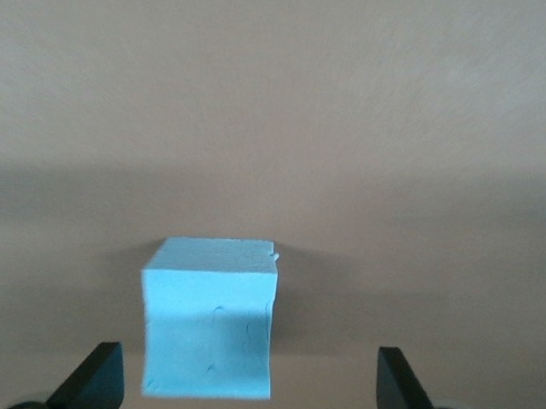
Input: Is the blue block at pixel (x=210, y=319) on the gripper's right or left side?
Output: left
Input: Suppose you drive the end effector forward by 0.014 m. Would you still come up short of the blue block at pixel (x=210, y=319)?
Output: yes
